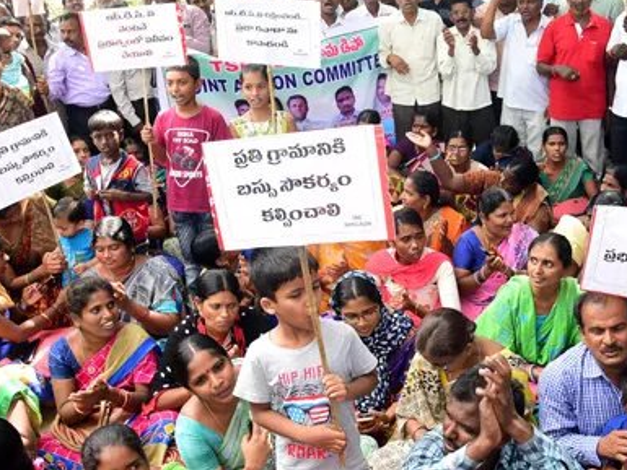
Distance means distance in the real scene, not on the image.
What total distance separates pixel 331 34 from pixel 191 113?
8.60 feet

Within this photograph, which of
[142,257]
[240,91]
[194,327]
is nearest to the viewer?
[194,327]

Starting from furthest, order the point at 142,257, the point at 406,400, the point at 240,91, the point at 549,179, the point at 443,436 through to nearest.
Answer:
the point at 240,91 > the point at 549,179 > the point at 142,257 > the point at 406,400 > the point at 443,436

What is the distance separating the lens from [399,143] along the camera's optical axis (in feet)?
24.0

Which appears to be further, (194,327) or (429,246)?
(429,246)

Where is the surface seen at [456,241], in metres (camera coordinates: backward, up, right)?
(-5.81, -0.04, 0.98)

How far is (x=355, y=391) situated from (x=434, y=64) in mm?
4851

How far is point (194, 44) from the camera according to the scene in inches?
369

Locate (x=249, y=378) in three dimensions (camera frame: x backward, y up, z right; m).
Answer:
(-3.29, -0.54, -0.24)

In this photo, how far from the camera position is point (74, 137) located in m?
7.60

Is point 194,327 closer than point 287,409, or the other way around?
point 287,409

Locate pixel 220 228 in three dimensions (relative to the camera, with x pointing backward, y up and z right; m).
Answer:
(-3.28, 0.03, -0.35)

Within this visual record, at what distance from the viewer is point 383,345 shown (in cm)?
445

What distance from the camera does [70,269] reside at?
5857 millimetres

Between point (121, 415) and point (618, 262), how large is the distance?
99.4 inches

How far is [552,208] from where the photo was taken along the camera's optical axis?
6281 millimetres

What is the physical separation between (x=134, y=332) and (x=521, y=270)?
2.37 meters

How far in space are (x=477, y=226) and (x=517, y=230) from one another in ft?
0.84

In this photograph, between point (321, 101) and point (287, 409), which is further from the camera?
point (321, 101)

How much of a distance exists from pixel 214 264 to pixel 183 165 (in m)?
0.82

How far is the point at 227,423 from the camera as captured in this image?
3.92 meters

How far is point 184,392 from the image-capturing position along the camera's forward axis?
4322 millimetres

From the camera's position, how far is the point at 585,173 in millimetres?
6403
